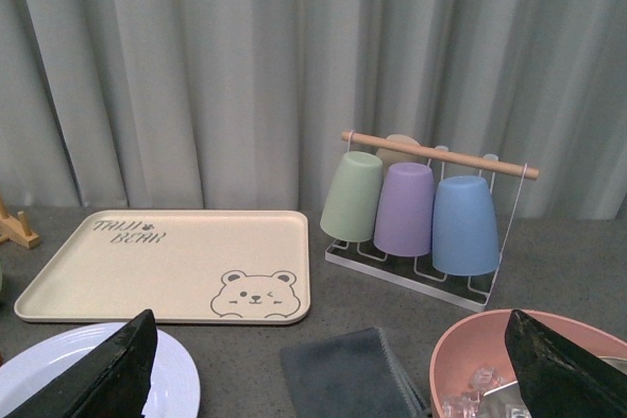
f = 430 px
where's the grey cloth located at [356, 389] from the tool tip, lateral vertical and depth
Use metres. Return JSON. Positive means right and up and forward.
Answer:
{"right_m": 0.061, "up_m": -0.288, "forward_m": 0.211}
